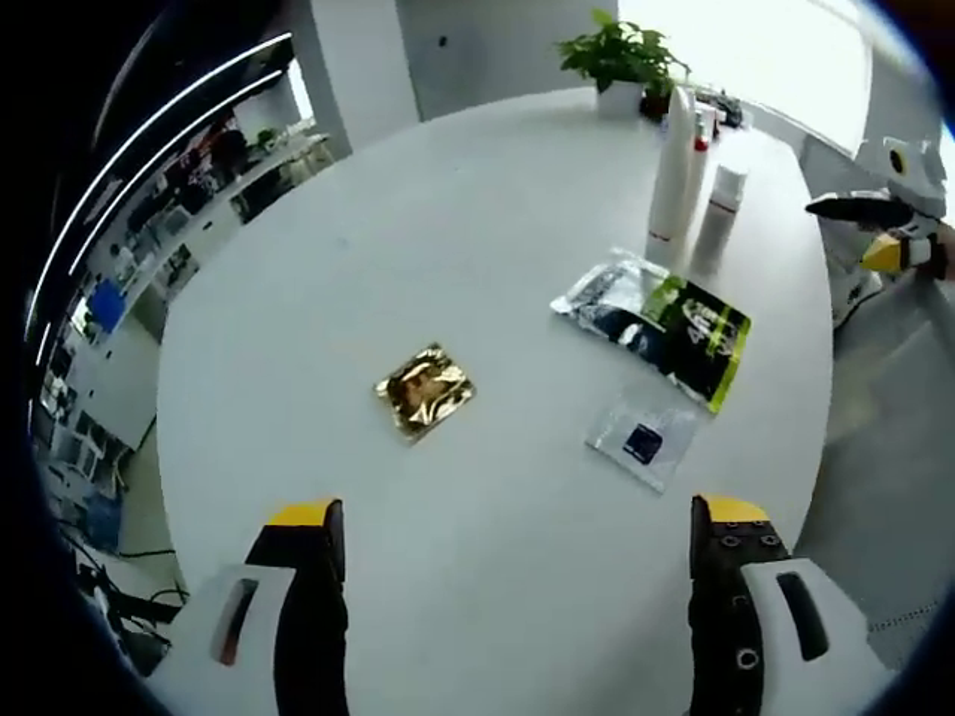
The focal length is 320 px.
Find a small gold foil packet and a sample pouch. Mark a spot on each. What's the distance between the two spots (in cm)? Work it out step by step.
Small gold foil packet: at (429, 387), depth ≈ 23.4 cm
Sample pouch: at (628, 299), depth ≈ 25.7 cm
Gap in the image plane ≈ 18.1 cm
Depth gap = 25.7 - 23.4 = 2.3 cm
Total distance = sqrt(gap in the image plane^2 + depth gap^2) = sqrt(18.1^2 + 2.3^2) = 18.2 cm
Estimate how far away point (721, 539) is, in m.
0.07
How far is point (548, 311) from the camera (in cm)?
26.4
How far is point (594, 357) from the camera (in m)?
0.23
